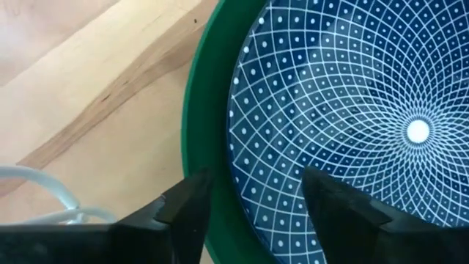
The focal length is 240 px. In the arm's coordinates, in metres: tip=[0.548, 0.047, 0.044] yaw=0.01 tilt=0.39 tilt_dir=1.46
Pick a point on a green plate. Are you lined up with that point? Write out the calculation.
Green plate: pixel (199, 139)
Where the gripper would land: (252, 170)
Gap right in the image ≈ -0.028 m
Gap up in the image ≈ 0.016 m
Image right, in the arm's axes = (cos(yaw), sin(yaw)) = (cos(0.01), sin(0.01)) = (1.000, 0.010)
Image up, in the arm's axes = (-sin(yaw), cos(yaw)) = (-0.010, 1.000)
Move = gap right * image right + gap up * image up = -0.028 * (1.000, 0.010) + 0.016 * (-0.010, 1.000) = (-0.028, 0.016) m
Goal = tip + move = (0.548, 0.047) + (-0.028, 0.016) = (0.520, 0.063) m
Distance to move = sqrt((-0.028)^2 + 0.016^2) = 0.032 m
Lined up (within 0.02 m)? 0.032 >= 0.02, so no
